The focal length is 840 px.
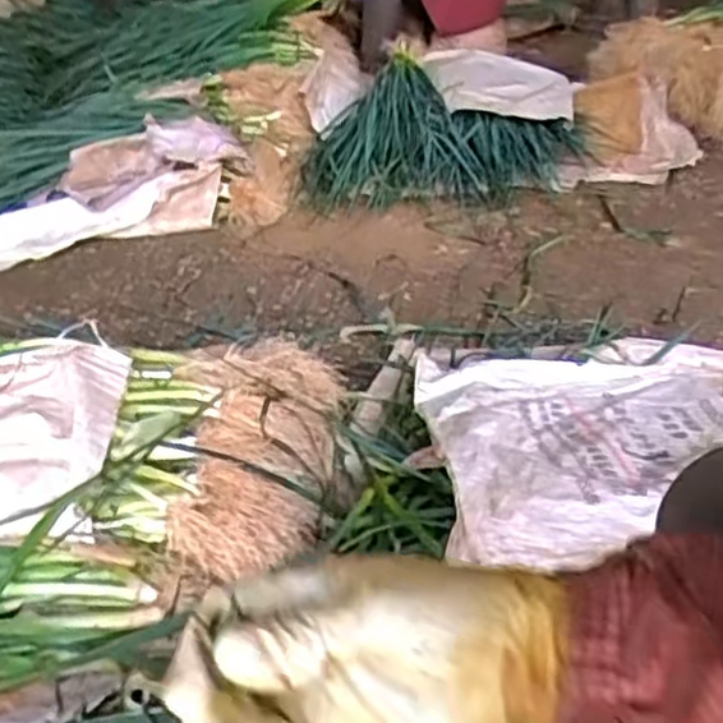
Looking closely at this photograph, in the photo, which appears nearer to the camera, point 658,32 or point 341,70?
point 341,70

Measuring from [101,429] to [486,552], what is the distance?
397 mm

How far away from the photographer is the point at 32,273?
1817 millimetres

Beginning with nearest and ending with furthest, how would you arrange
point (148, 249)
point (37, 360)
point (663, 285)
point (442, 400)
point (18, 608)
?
point (18, 608) → point (37, 360) → point (442, 400) → point (663, 285) → point (148, 249)

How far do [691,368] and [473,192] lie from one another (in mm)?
795

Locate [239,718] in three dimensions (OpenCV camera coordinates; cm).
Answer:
(-3.8, 11.2, 27.4)

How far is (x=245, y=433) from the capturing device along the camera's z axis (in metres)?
0.86

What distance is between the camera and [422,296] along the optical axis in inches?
60.90

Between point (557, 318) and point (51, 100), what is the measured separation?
1.75 m

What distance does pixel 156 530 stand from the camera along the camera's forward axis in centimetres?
81.6

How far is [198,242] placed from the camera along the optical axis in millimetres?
1806

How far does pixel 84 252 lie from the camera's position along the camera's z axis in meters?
1.86

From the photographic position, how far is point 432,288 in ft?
5.18

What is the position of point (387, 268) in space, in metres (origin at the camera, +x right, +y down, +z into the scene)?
(0.052, -0.182, 1.648)

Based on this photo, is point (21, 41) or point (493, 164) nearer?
point (493, 164)

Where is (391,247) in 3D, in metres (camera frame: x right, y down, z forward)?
(0.062, -0.235, 1.719)

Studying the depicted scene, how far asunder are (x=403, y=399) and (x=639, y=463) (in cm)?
36.2

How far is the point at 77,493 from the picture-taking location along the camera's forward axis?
80.2 cm

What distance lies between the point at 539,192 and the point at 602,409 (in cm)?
92.4

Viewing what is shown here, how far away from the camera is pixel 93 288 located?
1.68 meters

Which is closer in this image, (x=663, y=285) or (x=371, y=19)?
(x=663, y=285)

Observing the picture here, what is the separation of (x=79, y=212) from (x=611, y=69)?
5.434 ft

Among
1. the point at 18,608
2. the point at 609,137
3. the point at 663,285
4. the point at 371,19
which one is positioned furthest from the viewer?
the point at 371,19
